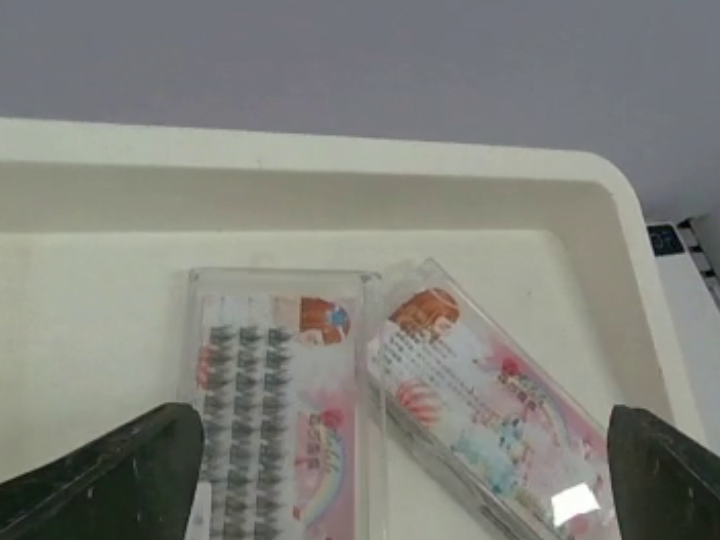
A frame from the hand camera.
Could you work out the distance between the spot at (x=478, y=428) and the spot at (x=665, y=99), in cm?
39.3 cm

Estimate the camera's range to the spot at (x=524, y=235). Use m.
0.345 m

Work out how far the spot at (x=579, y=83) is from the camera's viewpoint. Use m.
0.525 m

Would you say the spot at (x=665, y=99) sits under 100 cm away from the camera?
Yes

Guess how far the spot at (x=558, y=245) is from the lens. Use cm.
34.7 cm

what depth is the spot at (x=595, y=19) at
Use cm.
46.8 cm

